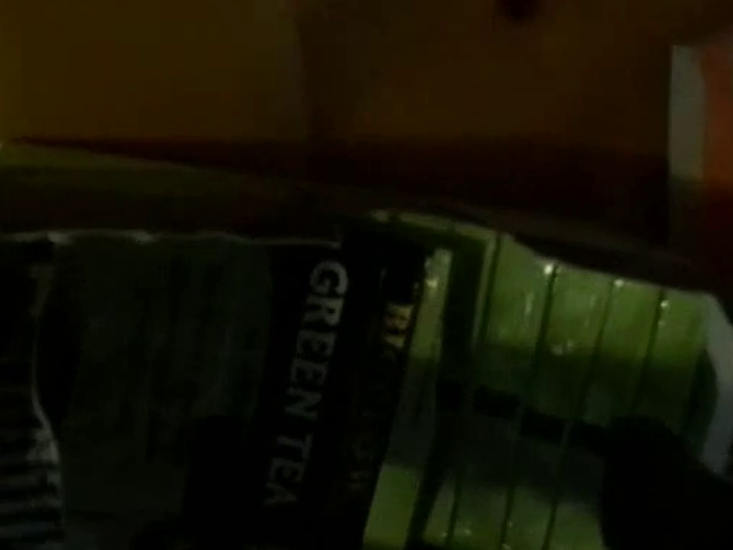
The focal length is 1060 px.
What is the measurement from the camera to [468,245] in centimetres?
19.1

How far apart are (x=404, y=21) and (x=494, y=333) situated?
0.236ft

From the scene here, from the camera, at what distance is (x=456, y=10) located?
22.7 cm

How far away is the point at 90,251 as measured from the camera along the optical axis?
0.173 meters

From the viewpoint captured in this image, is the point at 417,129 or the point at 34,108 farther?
the point at 417,129

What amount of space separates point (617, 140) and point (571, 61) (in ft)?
0.070

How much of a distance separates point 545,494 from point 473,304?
39mm

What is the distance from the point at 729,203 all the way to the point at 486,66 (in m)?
0.058

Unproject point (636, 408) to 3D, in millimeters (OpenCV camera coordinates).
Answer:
(45, 23, 186)

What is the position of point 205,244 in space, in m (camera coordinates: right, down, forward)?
(-0.028, -0.005, 0.181)

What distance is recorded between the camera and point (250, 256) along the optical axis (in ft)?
0.602

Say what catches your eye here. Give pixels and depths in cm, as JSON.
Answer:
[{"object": "dark panel", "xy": [302, 395], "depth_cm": 19.0}, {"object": "green packets", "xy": [566, 335], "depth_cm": 18.8}]

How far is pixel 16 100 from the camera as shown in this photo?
20.6cm

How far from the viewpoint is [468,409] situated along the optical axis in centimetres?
19.6

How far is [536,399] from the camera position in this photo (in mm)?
192

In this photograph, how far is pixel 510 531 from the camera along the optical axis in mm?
201

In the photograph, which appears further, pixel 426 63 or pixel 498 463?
pixel 426 63

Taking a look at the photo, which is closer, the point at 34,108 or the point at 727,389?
the point at 727,389
